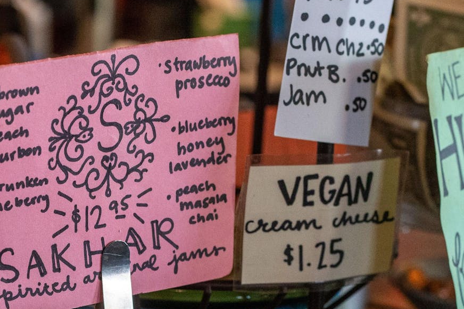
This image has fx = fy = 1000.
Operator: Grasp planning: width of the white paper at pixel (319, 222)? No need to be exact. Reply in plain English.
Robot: The white paper at pixel (319, 222): about 9 cm.
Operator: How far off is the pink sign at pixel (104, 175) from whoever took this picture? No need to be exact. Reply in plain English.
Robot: About 53 cm.
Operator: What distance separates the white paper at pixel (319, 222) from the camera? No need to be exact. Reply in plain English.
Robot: About 58 cm.
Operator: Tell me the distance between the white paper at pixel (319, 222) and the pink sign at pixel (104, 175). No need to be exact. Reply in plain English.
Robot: The distance is about 13 cm.
